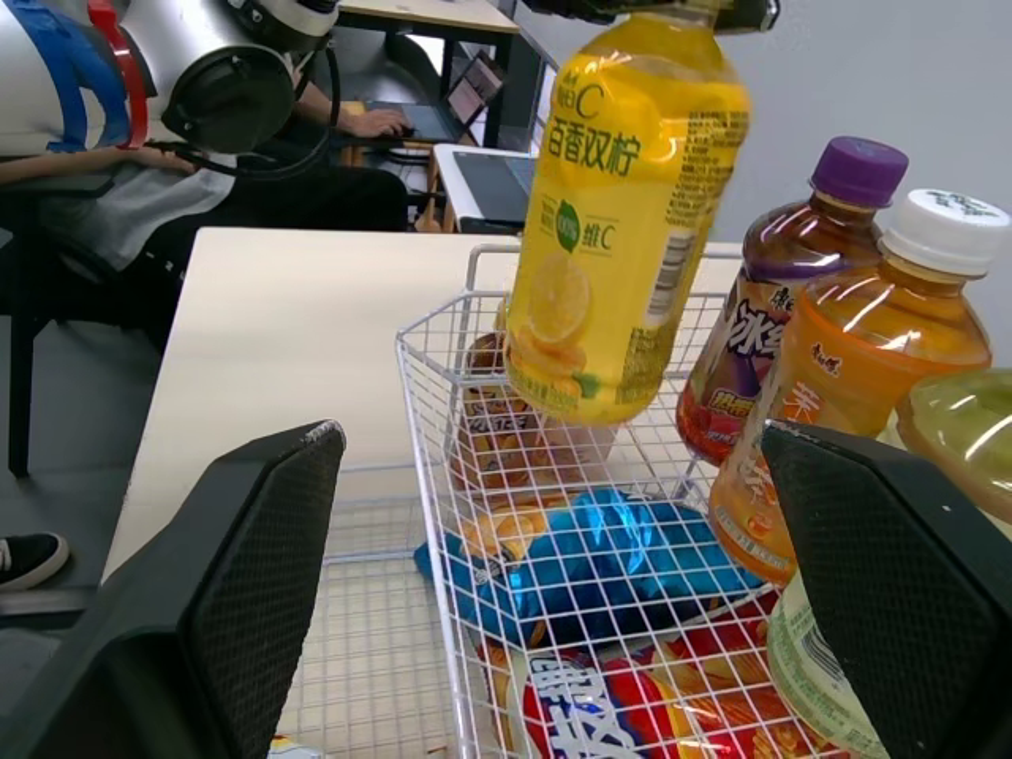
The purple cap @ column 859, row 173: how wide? Around 2.9 cm across.
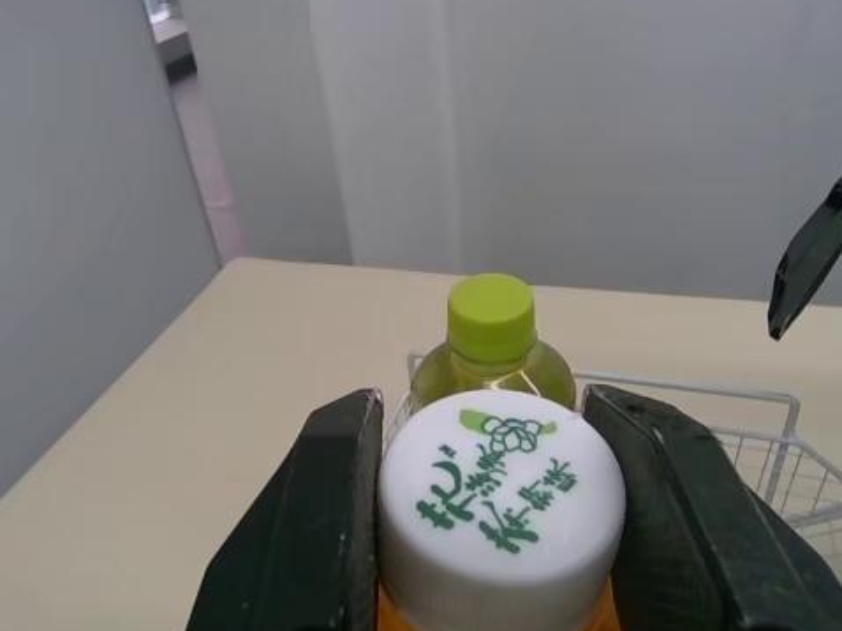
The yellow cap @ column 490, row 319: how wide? Around 2.7 cm across.
